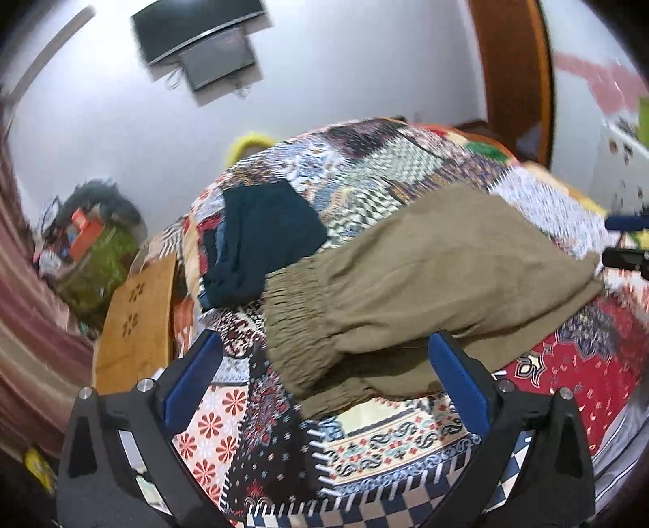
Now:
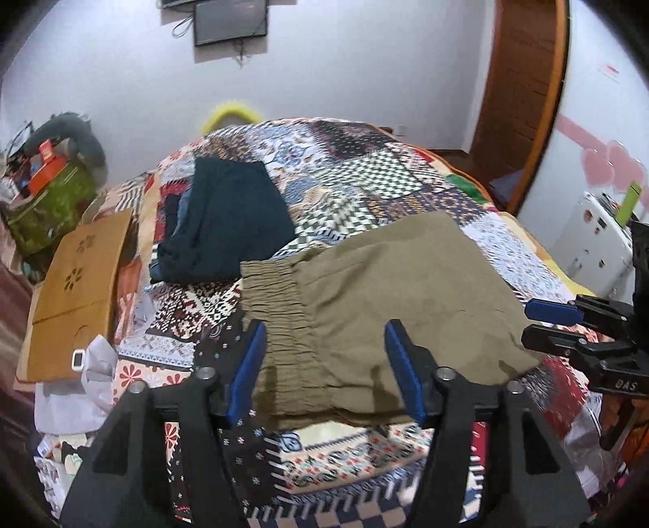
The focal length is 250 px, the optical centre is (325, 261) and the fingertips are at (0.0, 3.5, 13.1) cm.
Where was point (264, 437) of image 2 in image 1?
[308, 429]
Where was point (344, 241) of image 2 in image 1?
[368, 231]
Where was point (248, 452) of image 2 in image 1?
[294, 446]
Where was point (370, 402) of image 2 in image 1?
[409, 380]
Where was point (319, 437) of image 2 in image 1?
[360, 421]
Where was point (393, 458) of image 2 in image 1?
[439, 436]
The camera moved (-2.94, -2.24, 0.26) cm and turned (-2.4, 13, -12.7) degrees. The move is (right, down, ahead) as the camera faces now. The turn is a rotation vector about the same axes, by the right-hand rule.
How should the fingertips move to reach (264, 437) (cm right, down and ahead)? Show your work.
Same point in image 1: (308, 429)
Lens distortion: too large to triangulate
Depth by eye ~ 15.3 cm
Right of the camera ~ -4.7 cm
Down from the camera ~ 13.5 cm
From the fingertips = (right, down, depth) - fingertips = (-4.7, 13.5, 15.3) - (0.0, 3.5, 13.1) = (-4.7, 10.0, 2.2) cm
Would closing now pinch that exact spot? no
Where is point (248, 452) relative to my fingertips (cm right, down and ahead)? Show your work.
Same point in image 1: (294, 446)
Lens distortion: too large to triangulate
Depth by eye ~ 14.6 cm
Right of the camera ~ -6.1 cm
Down from the camera ~ 14.9 cm
From the fingertips = (right, down, depth) - fingertips = (-6.1, 14.9, 14.6) - (0.0, 3.5, 13.1) = (-6.1, 11.4, 1.5) cm
Would closing now pinch that exact spot? no
